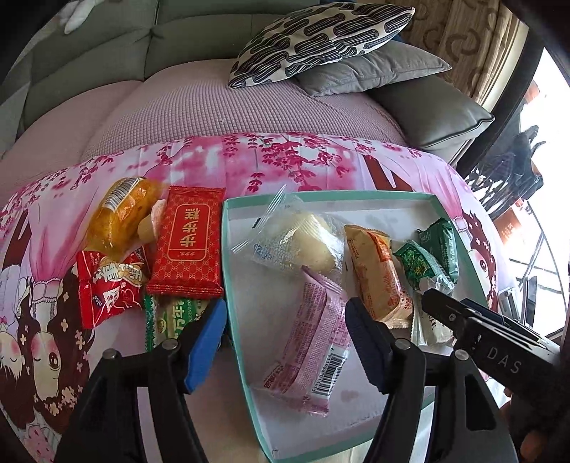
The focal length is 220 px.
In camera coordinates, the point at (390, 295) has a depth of 15.5 centimeters.
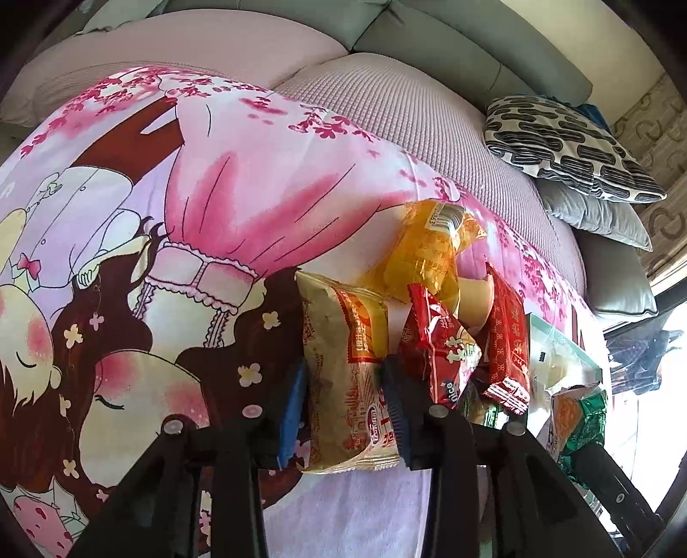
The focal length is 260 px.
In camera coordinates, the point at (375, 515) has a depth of 11.3 centimeters.
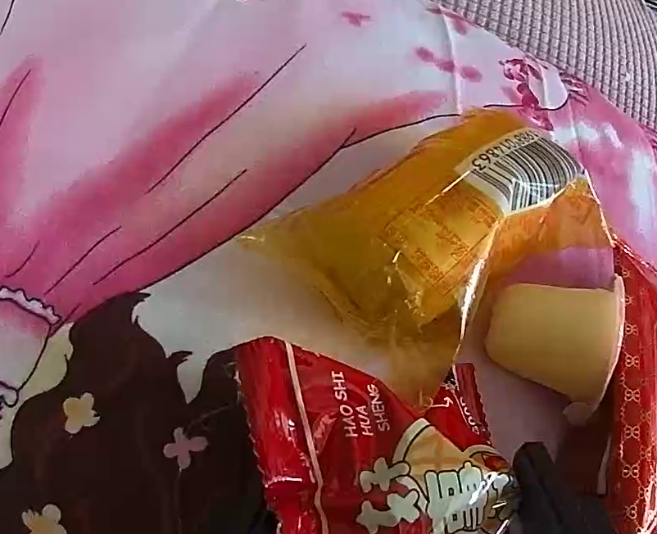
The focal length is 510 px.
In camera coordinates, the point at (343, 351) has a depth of 13.7 centimeters.
